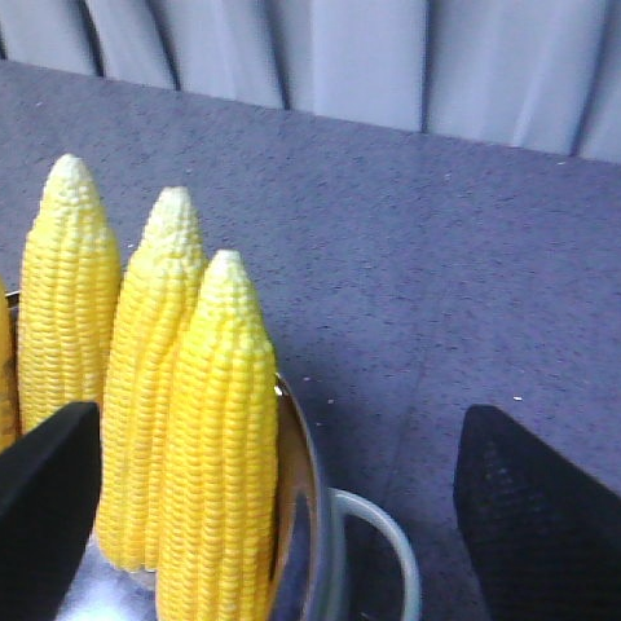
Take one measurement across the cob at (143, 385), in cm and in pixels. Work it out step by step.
Real span ≈ 18.0 cm
Edges: (115, 565), (176, 188)
Span in pixels = √((176 - 115)² + (565 - 188)²) = 382 px
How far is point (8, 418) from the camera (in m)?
0.304
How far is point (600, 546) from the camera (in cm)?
7.4
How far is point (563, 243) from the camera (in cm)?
48.3
